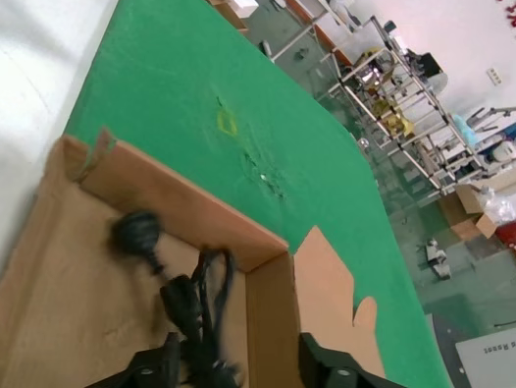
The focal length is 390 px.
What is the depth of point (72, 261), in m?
0.24
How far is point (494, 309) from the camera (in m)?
4.07
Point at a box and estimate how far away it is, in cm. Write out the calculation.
Location: (461, 208)
Edges: (454, 193), (478, 234)
Size in the image = sqrt((478 - 454)^2 + (234 - 193)^2) = 48 px
Actual size: about 57.9 cm
Distance from the camera = focal length * actual size / size in the image = 390 * 57.9 / 48 = 470.4 cm
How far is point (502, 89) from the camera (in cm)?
467.2
